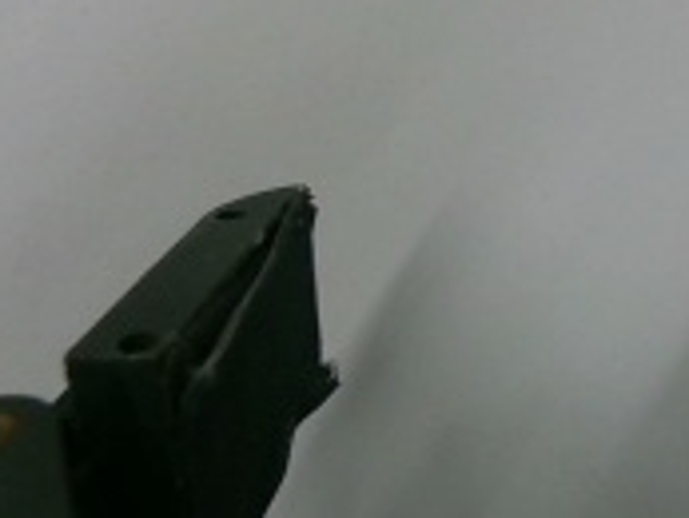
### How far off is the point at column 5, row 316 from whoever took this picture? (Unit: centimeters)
The depth is 17.1 cm.

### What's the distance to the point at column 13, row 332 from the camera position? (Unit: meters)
Depth: 0.171 m.

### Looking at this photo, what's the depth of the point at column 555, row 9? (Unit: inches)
Roughly 6.2 in from the viewpoint.

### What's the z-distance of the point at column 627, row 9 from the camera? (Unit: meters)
It's 0.154 m away.

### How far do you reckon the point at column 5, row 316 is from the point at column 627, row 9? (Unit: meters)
Best guess: 0.126 m.

